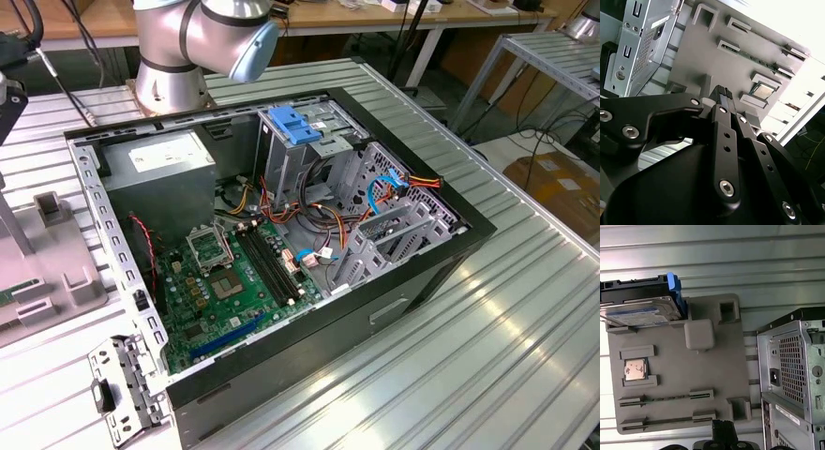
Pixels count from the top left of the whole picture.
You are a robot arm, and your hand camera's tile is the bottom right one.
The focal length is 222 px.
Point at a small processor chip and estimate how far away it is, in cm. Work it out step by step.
Location: (634, 369)
Endpoints: (624, 370), (645, 368)
Size in the image = sqrt((645 - 624)**2 + (370 - 368)**2) = 21 px
Physical size ~ 3.3 cm
Depth = focal length * physical size / size in the image = 222 * 3.3 / 21 = 34.9 cm
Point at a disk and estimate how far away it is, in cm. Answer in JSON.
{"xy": [635, 309], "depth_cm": 23.9}
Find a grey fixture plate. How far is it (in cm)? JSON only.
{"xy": [677, 371], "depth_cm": 35.5}
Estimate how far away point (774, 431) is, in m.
0.29
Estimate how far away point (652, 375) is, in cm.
34.4
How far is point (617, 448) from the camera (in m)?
0.36
